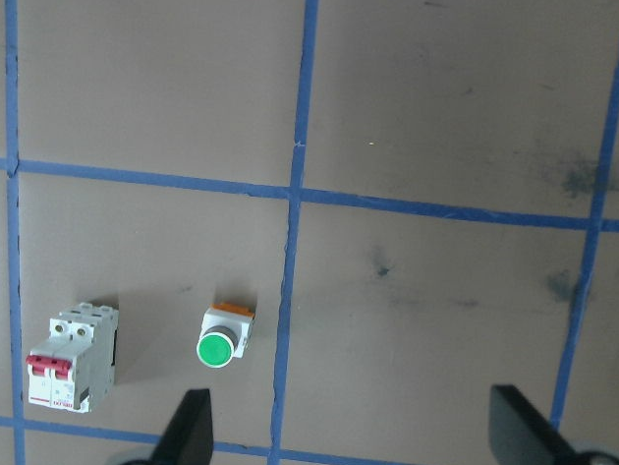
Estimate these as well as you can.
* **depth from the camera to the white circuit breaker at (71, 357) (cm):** 34
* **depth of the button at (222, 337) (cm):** 35
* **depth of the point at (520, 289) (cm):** 38
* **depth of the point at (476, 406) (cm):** 40
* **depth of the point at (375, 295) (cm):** 38
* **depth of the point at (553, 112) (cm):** 35
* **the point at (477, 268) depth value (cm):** 38
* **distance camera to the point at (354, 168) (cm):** 37
